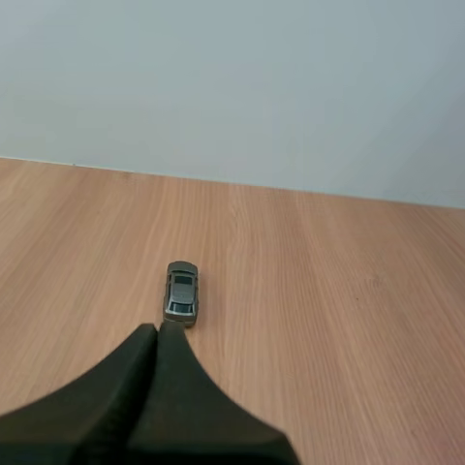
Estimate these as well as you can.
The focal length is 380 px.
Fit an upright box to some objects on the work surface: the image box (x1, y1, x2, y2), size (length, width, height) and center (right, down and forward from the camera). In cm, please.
gray toy car: [163, 262, 199, 326], [5.7, 2.5, 2.2], [-4.1, 5.0, 29.5] cm

